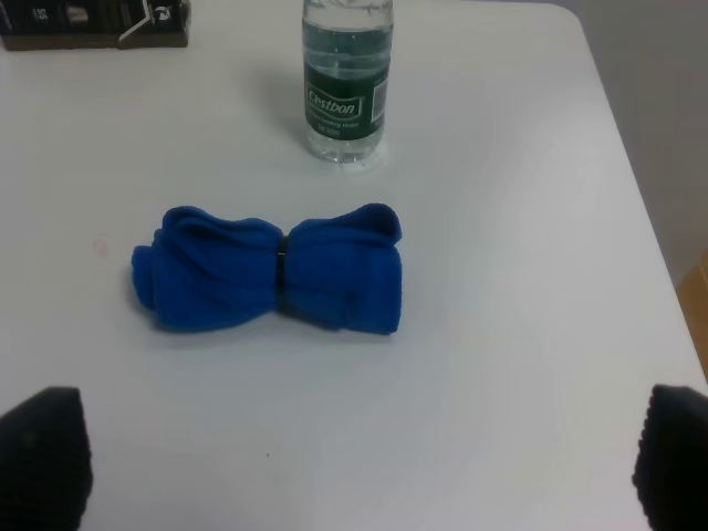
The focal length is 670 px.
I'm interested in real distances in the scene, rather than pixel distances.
The point at x=578, y=31 and the point at x=328, y=246 are 15.6 in apart.
The rolled blue cloth located at x=273, y=269 and the point at x=276, y=141 are 6.6 in apart.
The point at x=418, y=86 and the point at x=551, y=500 are 14.0 in apart.
The point at x=628, y=468 and the point at x=511, y=491 are 2.8 in apart.
Of the rolled blue cloth located at x=273, y=269 and the point at x=578, y=31, the lower depth value goes to the rolled blue cloth located at x=273, y=269.
